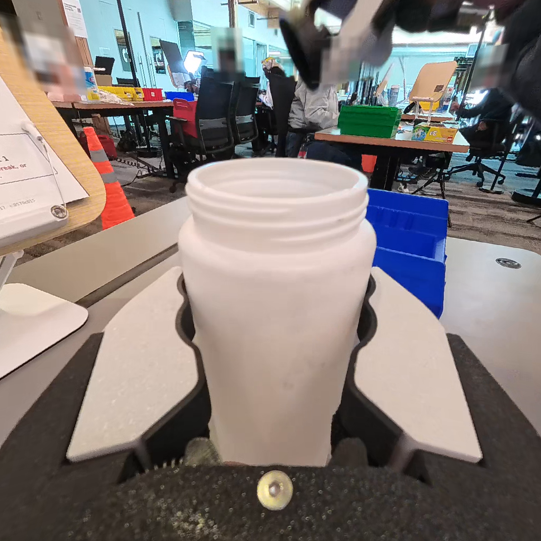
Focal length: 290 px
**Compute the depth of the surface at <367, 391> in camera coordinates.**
Maybe 2.7 in.

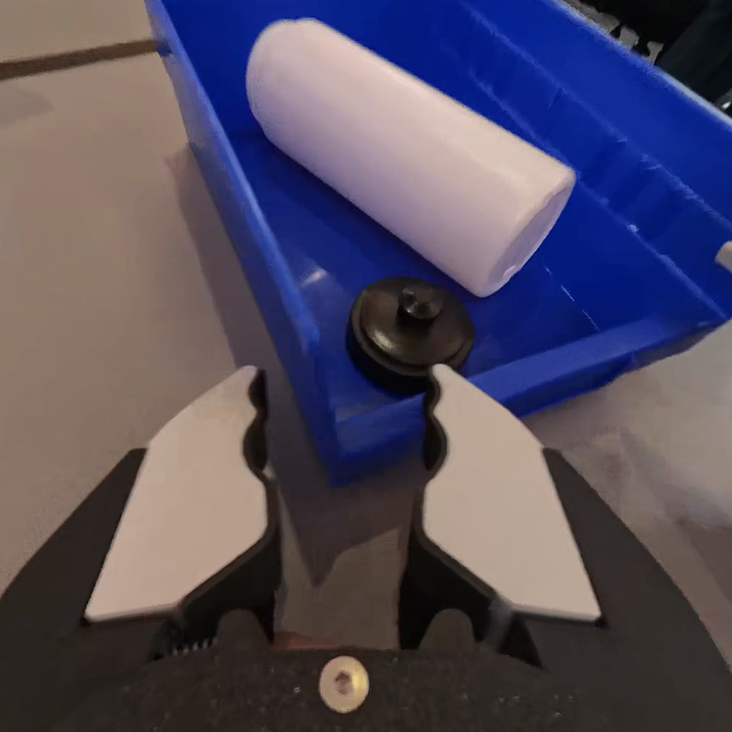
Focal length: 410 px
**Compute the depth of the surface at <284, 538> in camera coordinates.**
Maybe 6.3 in.

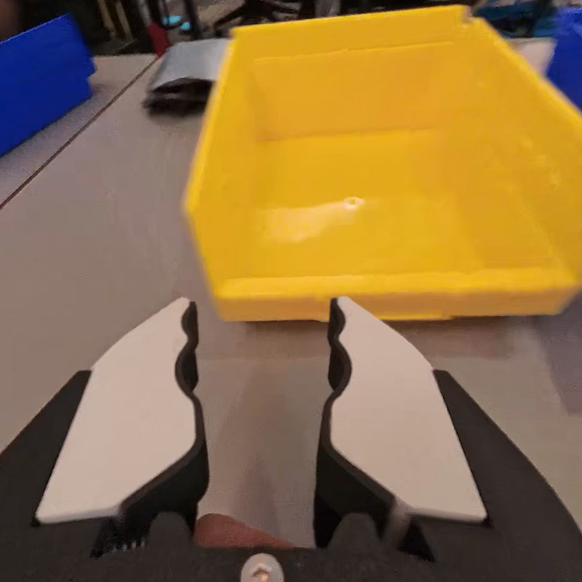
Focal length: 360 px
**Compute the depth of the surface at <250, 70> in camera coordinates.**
Maybe 15.4 in.

